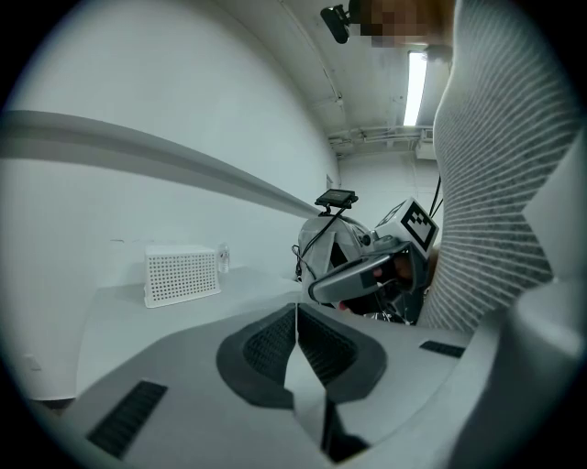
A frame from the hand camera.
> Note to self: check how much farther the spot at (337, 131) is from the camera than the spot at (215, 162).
1619 millimeters.
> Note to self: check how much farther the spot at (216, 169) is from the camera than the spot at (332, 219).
412 millimeters.
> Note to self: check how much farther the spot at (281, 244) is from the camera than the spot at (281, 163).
314 millimeters.
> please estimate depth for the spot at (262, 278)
875 millimeters.
